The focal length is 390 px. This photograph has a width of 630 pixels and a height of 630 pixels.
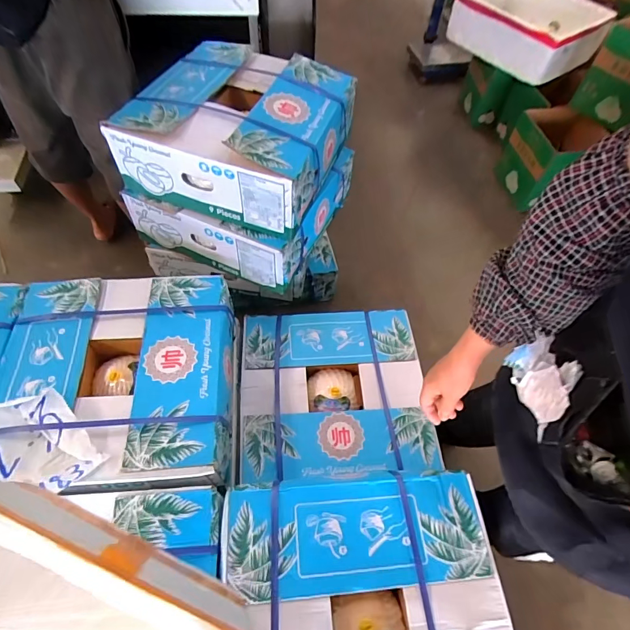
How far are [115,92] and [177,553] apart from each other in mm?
991

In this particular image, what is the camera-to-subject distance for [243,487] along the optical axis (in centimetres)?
68.4

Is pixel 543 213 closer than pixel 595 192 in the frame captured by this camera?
No

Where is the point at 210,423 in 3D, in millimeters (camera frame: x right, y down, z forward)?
(-194, 202, 732)

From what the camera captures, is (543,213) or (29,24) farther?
(29,24)

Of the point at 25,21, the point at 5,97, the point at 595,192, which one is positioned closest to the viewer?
the point at 595,192

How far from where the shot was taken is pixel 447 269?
1.852m

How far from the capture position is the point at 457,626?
60.0 centimetres

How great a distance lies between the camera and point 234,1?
100.7 cm

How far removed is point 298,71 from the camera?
3.073ft

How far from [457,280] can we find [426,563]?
1.392 meters

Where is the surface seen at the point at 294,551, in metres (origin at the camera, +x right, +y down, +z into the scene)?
(-0.033, 0.384, 0.640)

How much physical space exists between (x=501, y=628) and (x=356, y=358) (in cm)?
57.0

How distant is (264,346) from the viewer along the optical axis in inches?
39.57

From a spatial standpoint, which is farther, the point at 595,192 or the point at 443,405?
the point at 443,405

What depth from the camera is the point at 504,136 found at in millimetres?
1909

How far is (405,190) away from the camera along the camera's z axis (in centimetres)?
191.4

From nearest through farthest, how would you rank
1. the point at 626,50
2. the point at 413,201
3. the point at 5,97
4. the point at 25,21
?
the point at 25,21, the point at 5,97, the point at 626,50, the point at 413,201

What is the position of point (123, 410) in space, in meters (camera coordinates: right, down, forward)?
(-0.352, 0.176, 0.725)

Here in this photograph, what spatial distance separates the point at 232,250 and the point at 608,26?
189.0 cm

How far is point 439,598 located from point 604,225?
597 mm

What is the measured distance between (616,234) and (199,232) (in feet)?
2.691

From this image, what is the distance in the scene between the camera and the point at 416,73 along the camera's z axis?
2.226 m
